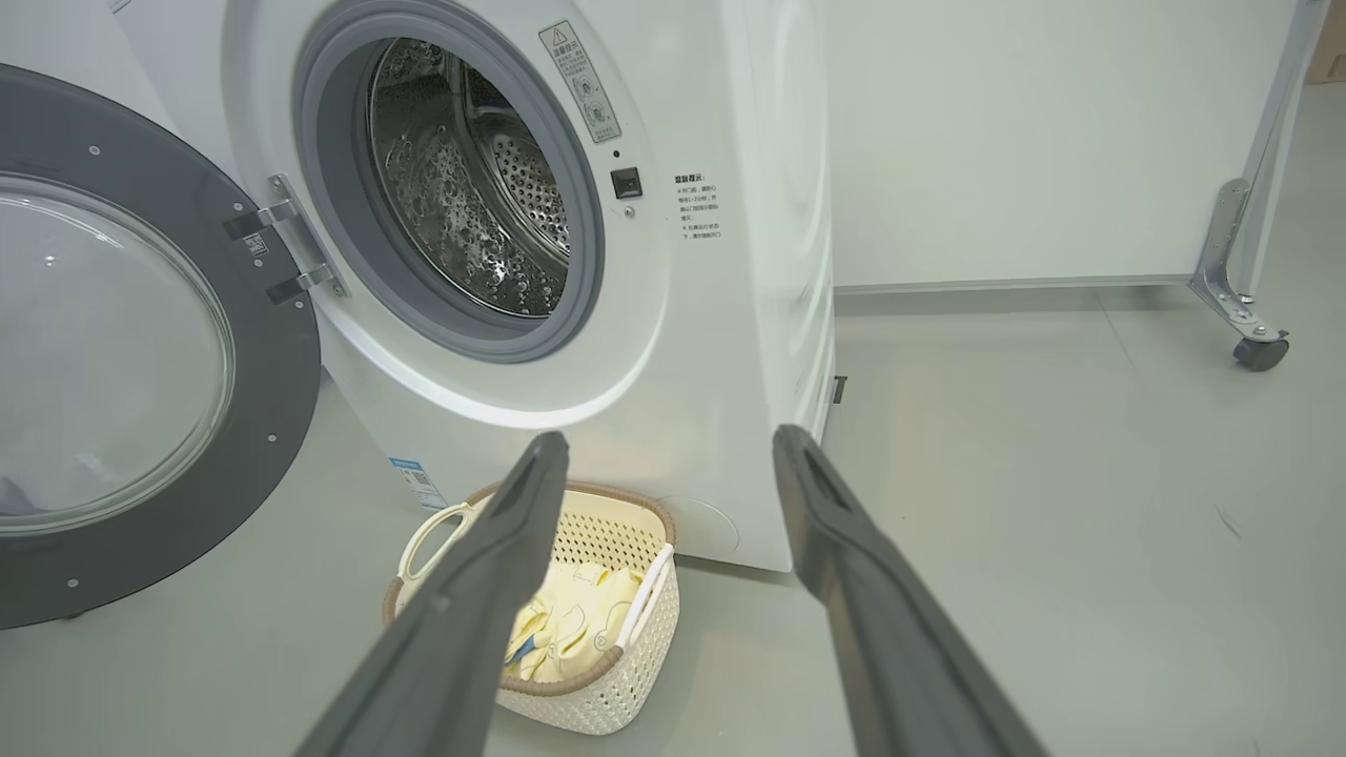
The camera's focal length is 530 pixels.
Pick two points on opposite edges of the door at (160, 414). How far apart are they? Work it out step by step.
True size ≈ 42.0 cm
Edge pixels: (160, 124), (160, 580)
Apparent size = 580 - 124 = 456 px
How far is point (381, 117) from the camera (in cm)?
52.5
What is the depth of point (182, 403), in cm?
48.0
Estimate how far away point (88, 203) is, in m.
0.40
